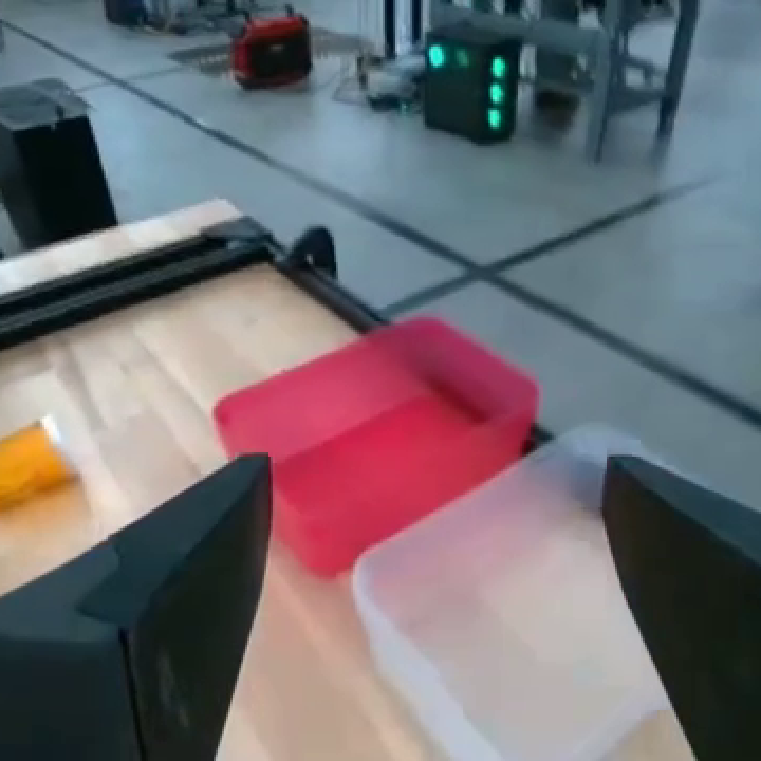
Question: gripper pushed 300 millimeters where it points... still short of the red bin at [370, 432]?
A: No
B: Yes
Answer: B: Yes

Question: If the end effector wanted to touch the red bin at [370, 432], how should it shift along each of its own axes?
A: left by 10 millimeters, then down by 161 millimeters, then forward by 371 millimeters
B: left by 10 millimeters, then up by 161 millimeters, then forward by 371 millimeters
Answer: A: left by 10 millimeters, then down by 161 millimeters, then forward by 371 millimeters

